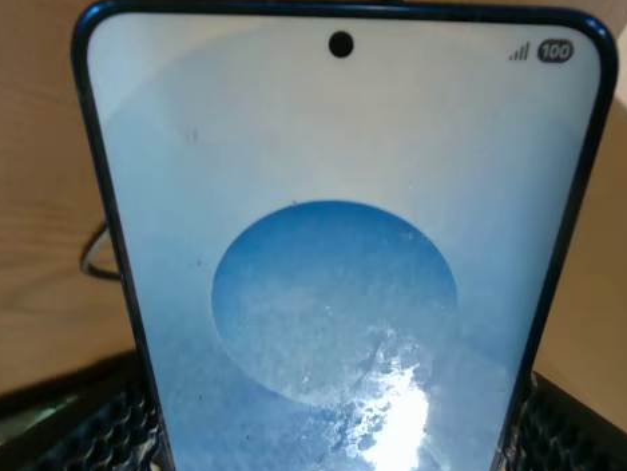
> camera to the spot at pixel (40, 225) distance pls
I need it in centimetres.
21.9cm
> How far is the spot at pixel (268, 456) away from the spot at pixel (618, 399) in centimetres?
93.6cm
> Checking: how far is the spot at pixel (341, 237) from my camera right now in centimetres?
7.2cm
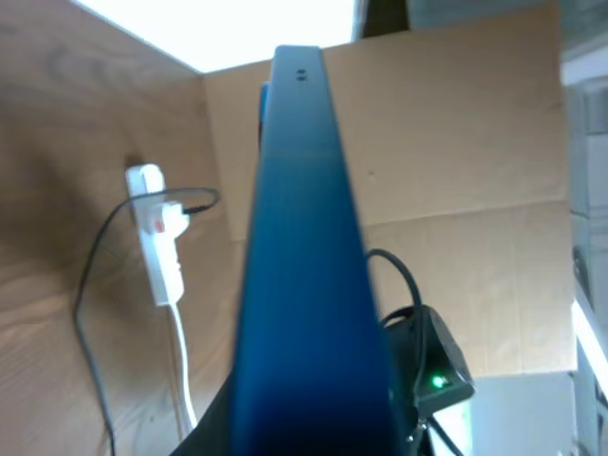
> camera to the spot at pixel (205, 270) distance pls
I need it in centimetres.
81.5cm
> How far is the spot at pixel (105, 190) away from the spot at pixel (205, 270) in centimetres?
33.6cm
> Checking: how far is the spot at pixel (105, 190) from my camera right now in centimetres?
51.1cm
